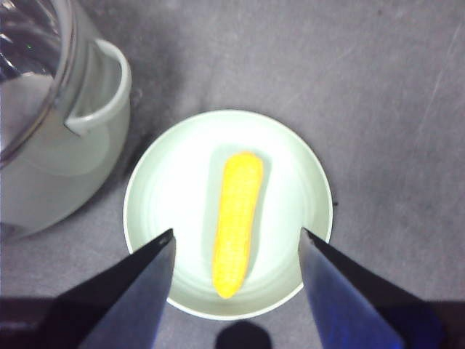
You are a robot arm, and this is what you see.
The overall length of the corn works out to 0.14 m.
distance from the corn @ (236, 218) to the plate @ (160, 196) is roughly 0.09 m
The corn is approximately 0.03 m in width.
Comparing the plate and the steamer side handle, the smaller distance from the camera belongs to the steamer side handle.
